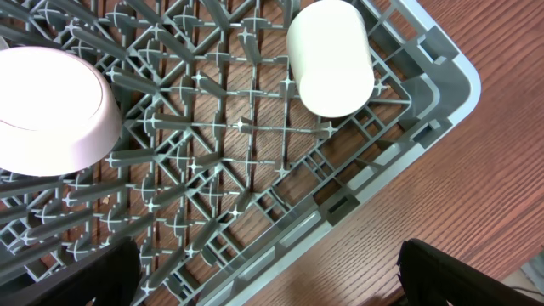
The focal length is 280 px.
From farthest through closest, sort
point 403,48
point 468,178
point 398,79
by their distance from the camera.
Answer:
point 468,178, point 398,79, point 403,48

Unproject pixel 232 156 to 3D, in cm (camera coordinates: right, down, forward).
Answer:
(-4.3, 0.6, 32.4)

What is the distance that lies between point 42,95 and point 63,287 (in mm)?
231

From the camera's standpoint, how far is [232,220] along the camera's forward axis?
31.4 centimetres

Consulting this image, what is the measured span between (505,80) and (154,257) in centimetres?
45.7

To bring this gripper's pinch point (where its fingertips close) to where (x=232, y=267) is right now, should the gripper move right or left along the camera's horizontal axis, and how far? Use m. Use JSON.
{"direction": "left", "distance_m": 0.040}

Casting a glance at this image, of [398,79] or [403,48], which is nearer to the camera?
[403,48]

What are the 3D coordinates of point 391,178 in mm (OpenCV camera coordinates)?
(97, 22, 219)

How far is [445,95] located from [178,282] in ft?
1.117

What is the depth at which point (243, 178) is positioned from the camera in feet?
1.055

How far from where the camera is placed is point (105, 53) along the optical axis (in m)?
0.311

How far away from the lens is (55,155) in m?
0.233

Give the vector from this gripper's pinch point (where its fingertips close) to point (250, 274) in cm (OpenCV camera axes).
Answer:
(-1.7, 7.7, 15.7)

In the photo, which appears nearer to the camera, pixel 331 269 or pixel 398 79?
pixel 398 79

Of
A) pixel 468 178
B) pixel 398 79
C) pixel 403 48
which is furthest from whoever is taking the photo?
pixel 468 178

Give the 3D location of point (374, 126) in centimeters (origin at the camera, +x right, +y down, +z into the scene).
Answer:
(11.6, -2.9, 30.5)

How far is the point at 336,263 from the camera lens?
32.9 cm

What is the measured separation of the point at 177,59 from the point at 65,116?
0.441 feet

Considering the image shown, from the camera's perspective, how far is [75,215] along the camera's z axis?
29.8cm

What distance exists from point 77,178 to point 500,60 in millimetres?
494

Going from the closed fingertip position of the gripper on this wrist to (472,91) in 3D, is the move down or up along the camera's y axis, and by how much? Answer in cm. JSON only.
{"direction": "up", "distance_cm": 8.2}

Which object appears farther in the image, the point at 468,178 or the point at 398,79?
the point at 468,178

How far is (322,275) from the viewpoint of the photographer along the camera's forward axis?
1.083ft

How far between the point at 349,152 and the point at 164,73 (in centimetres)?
23.4

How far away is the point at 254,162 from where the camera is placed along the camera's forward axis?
12.28 inches

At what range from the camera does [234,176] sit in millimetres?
316

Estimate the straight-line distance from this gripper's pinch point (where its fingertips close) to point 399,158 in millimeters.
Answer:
164
